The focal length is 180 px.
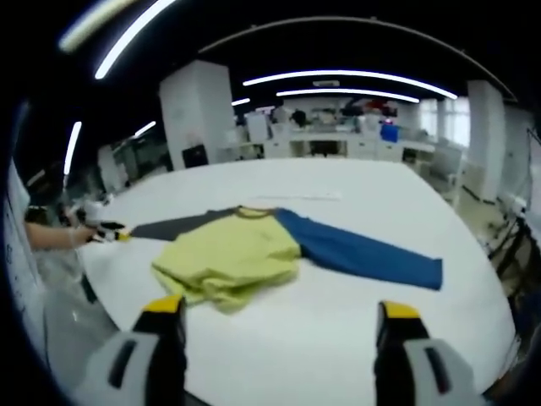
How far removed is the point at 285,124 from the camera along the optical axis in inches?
88.96

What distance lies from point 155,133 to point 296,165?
5.002 metres

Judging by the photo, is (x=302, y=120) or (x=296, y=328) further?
(x=302, y=120)

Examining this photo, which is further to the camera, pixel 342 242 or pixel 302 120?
pixel 302 120

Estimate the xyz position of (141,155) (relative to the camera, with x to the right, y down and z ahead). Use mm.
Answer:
(-4271, -2001, 4045)

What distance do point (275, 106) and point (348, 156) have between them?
12.600ft

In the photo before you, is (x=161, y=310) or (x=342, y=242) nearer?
(x=161, y=310)

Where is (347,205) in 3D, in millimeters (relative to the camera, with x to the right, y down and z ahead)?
(210, -43, 508)

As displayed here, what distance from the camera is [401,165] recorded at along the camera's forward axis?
88.5 cm

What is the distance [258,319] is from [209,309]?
0.088 m

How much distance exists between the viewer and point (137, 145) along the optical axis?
12.819ft

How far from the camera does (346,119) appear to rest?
4.867 m

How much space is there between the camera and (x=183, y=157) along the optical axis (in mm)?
2460

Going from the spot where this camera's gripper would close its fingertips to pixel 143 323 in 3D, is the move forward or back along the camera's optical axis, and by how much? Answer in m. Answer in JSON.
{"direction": "back", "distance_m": 0.067}

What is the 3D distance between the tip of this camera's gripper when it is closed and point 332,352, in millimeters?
142

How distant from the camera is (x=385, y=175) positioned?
2.373 ft

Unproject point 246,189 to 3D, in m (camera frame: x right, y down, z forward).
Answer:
(-0.133, -0.125, 0.718)

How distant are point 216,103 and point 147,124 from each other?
3047 millimetres

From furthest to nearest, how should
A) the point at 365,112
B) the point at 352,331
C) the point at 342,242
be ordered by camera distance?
the point at 365,112, the point at 342,242, the point at 352,331

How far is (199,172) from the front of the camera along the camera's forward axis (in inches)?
45.98

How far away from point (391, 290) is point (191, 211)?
2.101ft

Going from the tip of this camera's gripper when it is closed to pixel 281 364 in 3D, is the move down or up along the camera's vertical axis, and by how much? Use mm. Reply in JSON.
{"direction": "down", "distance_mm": 131}

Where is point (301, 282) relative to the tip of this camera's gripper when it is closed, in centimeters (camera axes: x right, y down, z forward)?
(2.8, 5.4, 16.6)

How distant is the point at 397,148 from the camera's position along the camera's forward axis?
6.059 ft

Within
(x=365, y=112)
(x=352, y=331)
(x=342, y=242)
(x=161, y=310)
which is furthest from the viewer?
(x=365, y=112)

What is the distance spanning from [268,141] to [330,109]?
420.0 cm

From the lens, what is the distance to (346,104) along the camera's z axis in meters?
4.802
